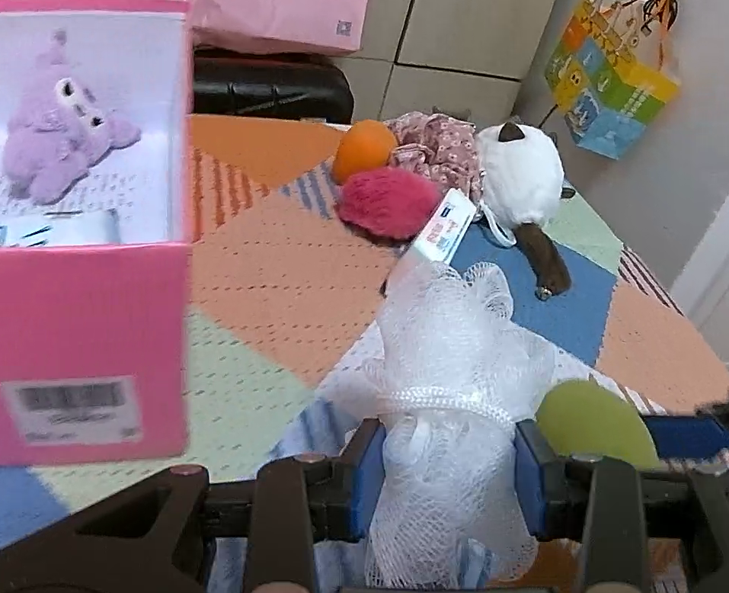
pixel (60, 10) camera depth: 12.3 inches
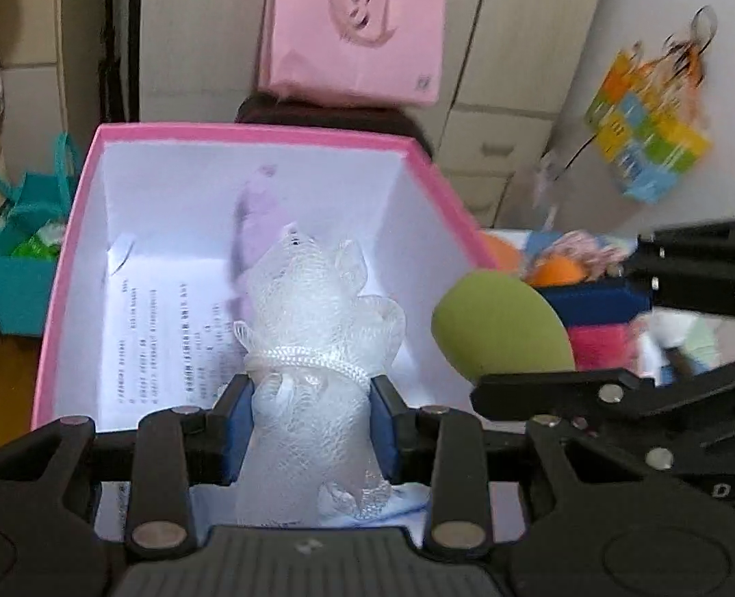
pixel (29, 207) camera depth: 30.3 inches
